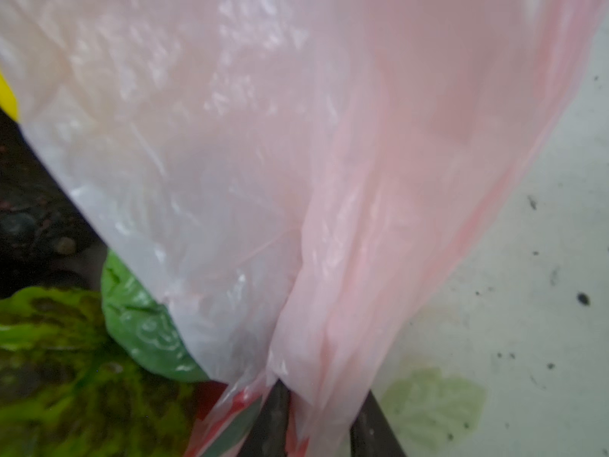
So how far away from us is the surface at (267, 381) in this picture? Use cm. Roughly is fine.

8 centimetres or so.

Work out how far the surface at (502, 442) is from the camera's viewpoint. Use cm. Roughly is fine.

The depth is 9 centimetres.

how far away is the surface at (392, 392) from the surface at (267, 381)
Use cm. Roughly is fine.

About 5 centimetres apart.

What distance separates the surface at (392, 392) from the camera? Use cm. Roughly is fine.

Close to 10 centimetres.

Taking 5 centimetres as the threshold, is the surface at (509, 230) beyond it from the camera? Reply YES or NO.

YES

